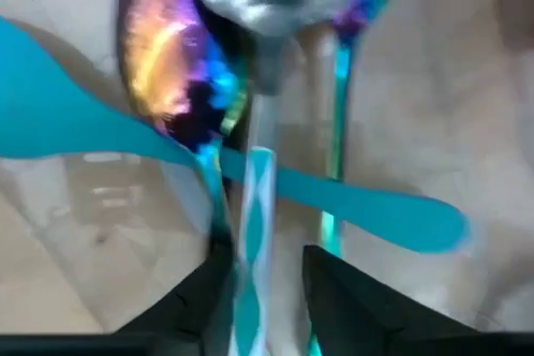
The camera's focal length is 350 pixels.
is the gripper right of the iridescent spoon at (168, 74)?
yes

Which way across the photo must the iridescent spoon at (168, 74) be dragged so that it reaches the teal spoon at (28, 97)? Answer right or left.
left

